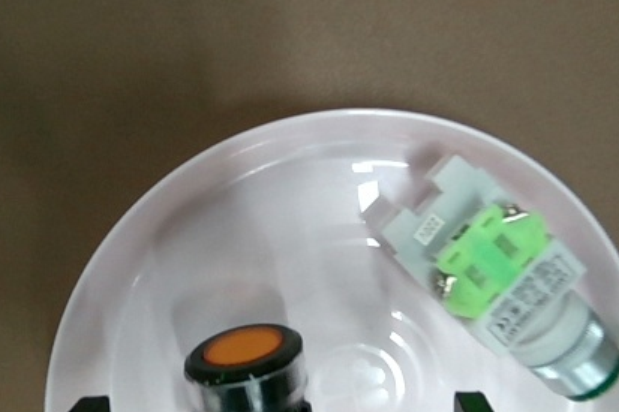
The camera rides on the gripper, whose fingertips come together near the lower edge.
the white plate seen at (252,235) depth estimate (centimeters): 17.9
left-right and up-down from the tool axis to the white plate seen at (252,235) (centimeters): left 1.0, up 4.5
